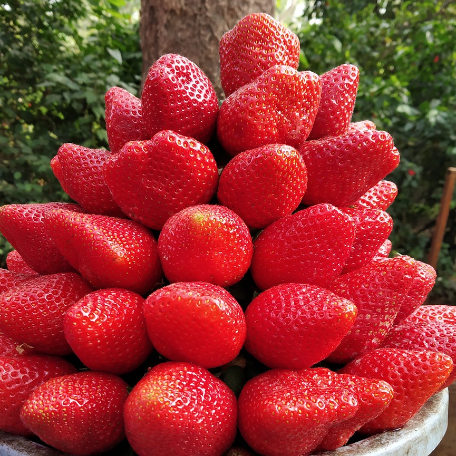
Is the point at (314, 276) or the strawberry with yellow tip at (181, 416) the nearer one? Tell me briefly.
The nearer one is the strawberry with yellow tip at (181, 416).

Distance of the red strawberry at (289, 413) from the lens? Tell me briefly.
I'd estimate 31.3 cm.

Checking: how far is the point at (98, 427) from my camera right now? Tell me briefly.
Looks like 33.8 cm.

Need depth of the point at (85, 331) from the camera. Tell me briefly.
Maybe 33.0 cm.

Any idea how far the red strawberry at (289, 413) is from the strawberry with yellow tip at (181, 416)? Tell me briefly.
4.8 cm or so.

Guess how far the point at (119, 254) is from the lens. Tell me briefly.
Estimated at 35.7 cm.

